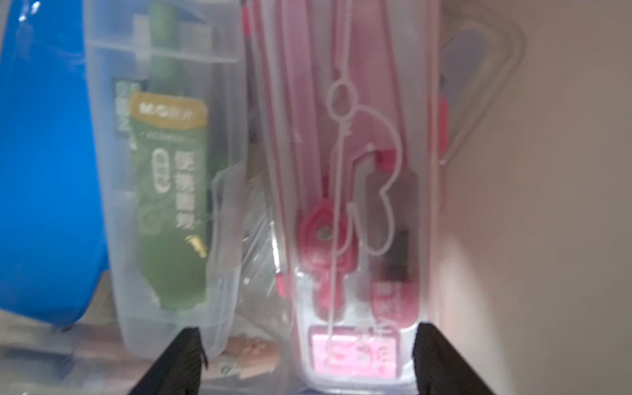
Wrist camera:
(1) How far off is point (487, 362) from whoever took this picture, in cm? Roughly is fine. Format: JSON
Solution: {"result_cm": 16}
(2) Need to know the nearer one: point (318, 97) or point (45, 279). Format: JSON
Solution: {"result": "point (318, 97)"}
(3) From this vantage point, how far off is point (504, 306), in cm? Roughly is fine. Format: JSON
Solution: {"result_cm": 15}
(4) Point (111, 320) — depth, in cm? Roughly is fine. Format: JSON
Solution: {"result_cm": 15}
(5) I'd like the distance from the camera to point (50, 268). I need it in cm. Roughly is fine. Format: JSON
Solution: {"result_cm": 13}
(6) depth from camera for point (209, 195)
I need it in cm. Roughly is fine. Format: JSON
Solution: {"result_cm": 11}
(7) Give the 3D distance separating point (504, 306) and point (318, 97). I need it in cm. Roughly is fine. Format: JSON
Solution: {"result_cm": 12}
